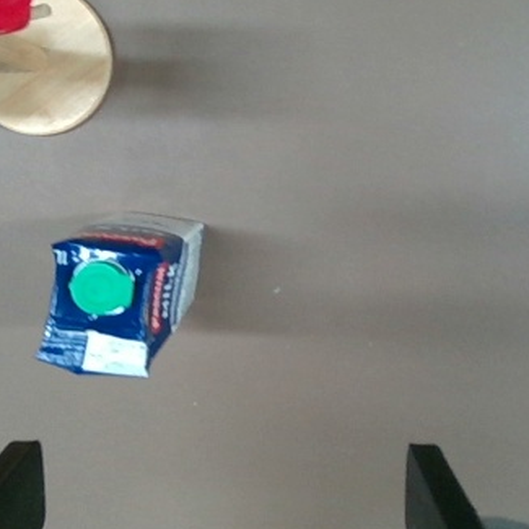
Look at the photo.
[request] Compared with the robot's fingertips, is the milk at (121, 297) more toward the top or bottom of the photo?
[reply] Top
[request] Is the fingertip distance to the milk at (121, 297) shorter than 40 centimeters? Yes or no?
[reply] Yes
